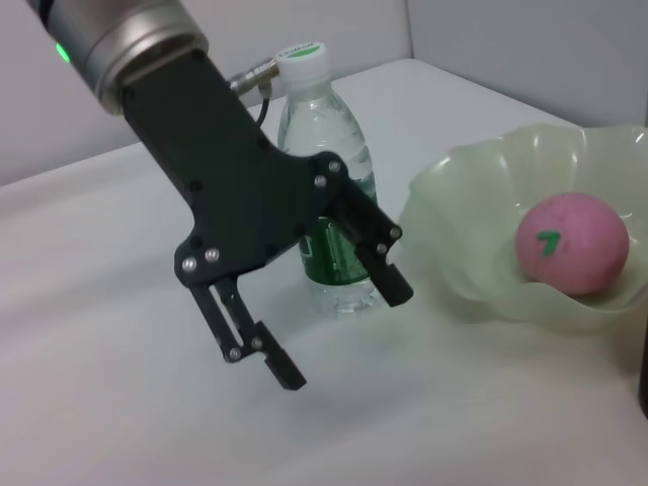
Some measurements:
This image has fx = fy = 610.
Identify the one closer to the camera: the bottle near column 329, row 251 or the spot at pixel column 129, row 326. bottle near column 329, row 251
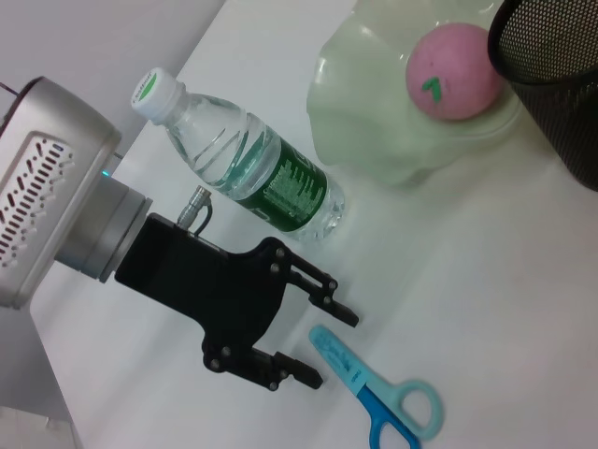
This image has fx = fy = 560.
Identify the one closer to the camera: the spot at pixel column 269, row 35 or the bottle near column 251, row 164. bottle near column 251, row 164
